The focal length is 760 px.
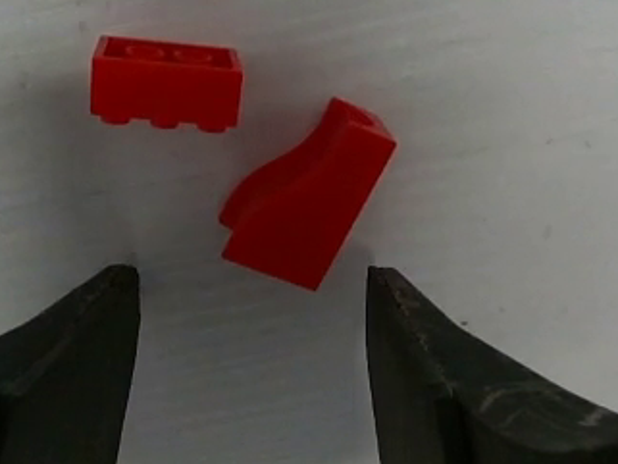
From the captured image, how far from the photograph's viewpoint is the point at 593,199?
0.159 m

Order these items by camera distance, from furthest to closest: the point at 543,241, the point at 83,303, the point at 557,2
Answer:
the point at 543,241
the point at 557,2
the point at 83,303

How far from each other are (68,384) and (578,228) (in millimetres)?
110

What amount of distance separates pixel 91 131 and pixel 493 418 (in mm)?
92

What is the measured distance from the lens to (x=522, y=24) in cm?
14.0

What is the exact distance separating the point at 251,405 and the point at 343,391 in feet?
0.068

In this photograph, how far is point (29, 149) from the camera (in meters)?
0.136

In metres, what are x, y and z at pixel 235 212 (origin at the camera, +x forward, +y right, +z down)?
(0.140, -0.014, -0.004)

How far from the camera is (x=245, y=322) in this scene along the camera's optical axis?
0.522 feet

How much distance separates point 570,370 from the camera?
7.04 inches

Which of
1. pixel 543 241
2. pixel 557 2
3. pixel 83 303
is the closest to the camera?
pixel 83 303

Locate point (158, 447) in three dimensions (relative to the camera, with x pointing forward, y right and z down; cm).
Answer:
(17.0, -3.4, 4.8)

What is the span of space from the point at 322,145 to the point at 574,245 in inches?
2.51

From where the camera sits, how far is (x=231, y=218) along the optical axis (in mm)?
141

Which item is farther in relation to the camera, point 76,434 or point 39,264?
point 39,264

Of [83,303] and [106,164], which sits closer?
[83,303]

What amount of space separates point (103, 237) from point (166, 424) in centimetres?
4.8

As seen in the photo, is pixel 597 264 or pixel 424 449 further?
pixel 597 264

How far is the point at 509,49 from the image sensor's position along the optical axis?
0.464 ft

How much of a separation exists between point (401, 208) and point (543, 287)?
39mm

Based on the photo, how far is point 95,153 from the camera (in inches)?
5.43

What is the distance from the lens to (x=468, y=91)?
144 mm

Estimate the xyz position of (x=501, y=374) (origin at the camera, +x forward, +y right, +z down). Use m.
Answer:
(0.092, 0.023, 0.017)
